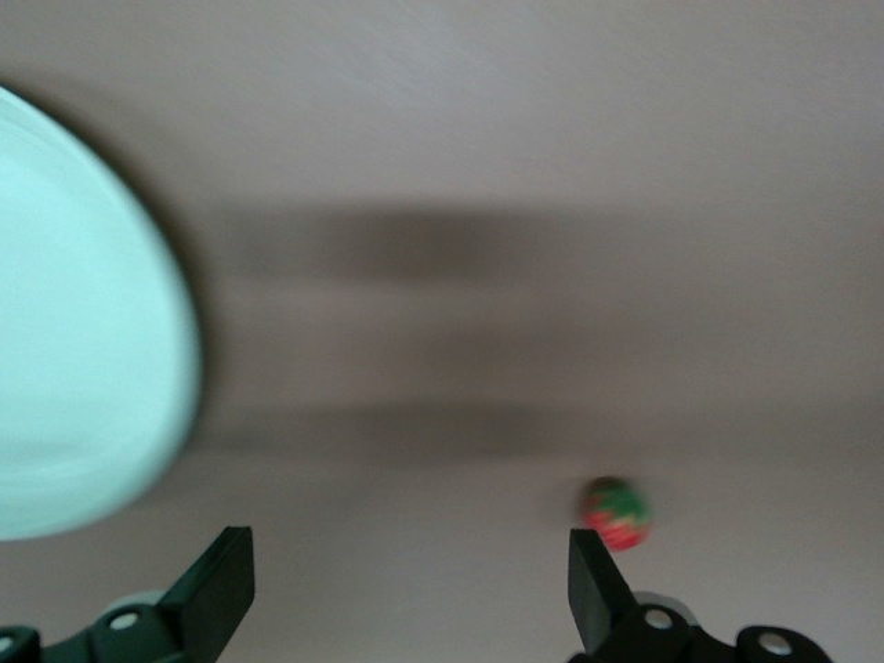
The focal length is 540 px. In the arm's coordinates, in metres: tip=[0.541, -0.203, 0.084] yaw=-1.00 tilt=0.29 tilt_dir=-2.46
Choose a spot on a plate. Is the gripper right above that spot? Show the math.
Plate: at (100, 339)
Where the gripper would land: (416, 400)
Error right in the picture ≈ -0.134 m
Error up in the picture ≈ 0.037 m
Picture right, in the arm's axes = (cos(yaw), sin(yaw)) = (cos(-1.00), sin(-1.00)) = (0.540, -0.841)
Picture up, in the arm's axes = (-sin(yaw), cos(yaw)) = (0.841, 0.540)
Move = error right × picture right + error up × picture up = -0.134 × (0.540, -0.841) + 0.037 × (0.841, 0.540) = (-0.041, 0.133) m
Target = tip + move = (0.541, -0.203) + (-0.041, 0.133) = (0.500, -0.070) m
Length of the move = √((-0.041)² + 0.133²) = 0.139 m
Lined up (within 0.02 m)? 0.139 ≥ 0.02, so no
